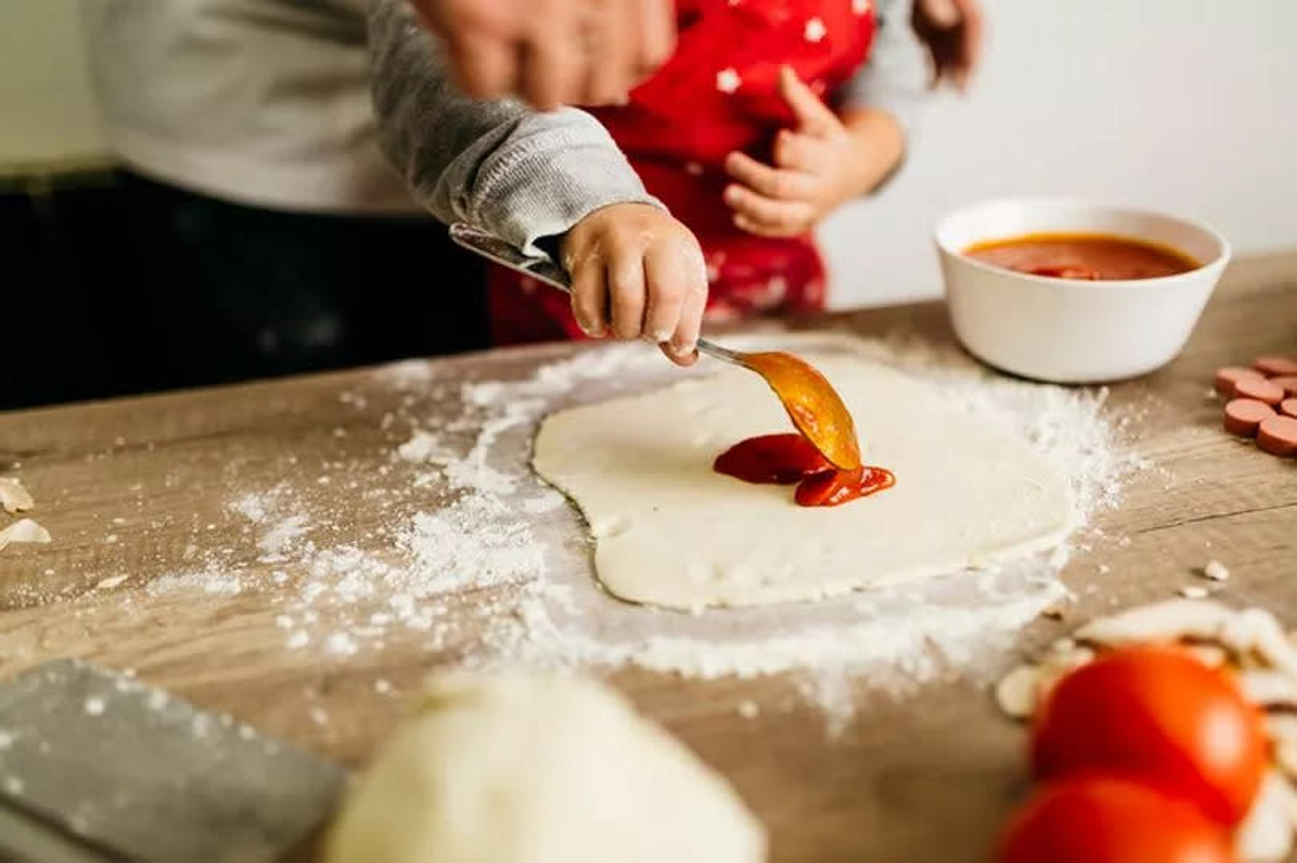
**Can u tell how long the red tomato at column 1155, row 729 is**
3.1 inches

**Can u tell how long the white bowl rim is**
5.9 inches

**Can u tell how long the white ceramic bowl at column 1073, row 308 is**
5.2 inches

**Can u tell how long the metal spoon is**
8.2 inches

**Can u tell how long the pizza dough at column 764, row 525 is**
9.5 inches

**Looking at this photo, what's the depth of the pizza dough at column 764, row 525?**
32.9 inches

